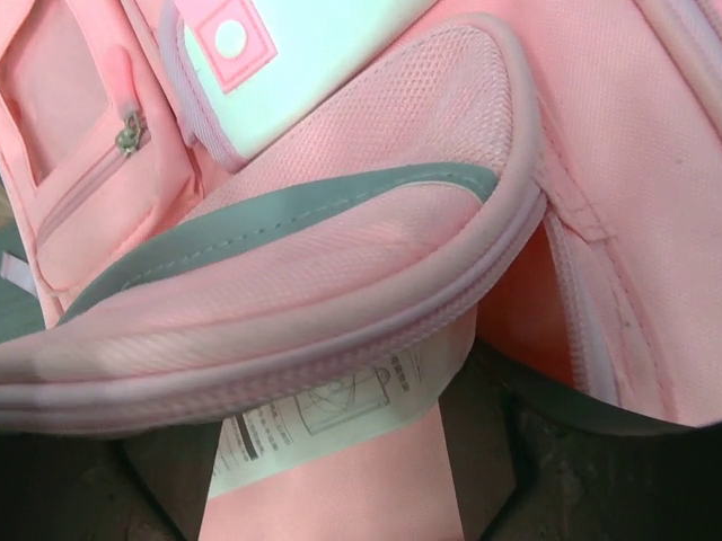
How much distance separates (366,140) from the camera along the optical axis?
0.445ft

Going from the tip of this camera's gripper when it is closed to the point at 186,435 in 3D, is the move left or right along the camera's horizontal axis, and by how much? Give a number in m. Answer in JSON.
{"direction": "left", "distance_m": 0.029}

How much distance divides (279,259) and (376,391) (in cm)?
7.0

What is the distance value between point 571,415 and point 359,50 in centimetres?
12.1

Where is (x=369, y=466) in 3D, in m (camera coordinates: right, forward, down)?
(0.002, 0.152, 0.061)

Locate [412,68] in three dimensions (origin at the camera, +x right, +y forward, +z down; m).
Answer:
(0.014, 0.131, -0.054)

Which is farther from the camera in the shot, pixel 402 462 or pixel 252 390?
pixel 402 462

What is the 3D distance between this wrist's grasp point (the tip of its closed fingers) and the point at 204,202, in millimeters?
63

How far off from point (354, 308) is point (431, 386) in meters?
0.065

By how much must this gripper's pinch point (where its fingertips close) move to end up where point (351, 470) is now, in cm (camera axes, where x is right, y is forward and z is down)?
(0.6, 0.5, 4.6)

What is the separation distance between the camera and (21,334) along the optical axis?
477 mm

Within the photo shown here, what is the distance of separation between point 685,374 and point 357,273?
9.1cm

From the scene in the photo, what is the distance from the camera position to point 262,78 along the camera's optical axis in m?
0.164

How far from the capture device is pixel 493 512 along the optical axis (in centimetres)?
9.3

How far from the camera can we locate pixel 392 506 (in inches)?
5.84

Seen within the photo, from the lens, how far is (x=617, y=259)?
0.123 meters

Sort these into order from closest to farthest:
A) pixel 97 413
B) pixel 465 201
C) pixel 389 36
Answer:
1. pixel 97 413
2. pixel 465 201
3. pixel 389 36

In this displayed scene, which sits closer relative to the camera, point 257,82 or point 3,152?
point 257,82

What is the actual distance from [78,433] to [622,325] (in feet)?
0.380

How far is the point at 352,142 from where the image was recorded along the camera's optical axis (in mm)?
138

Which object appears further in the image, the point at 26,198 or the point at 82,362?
the point at 26,198

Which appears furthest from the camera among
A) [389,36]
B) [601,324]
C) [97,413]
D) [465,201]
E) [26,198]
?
[26,198]

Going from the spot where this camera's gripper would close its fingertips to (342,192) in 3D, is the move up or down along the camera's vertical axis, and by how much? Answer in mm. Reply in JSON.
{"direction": "up", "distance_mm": 33}

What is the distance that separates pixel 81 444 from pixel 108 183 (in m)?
0.161

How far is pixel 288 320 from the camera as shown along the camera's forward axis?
0.070 m

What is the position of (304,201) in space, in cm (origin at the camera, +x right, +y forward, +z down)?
(-1.1, 9.6, -1.4)

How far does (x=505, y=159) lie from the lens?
3.93 inches
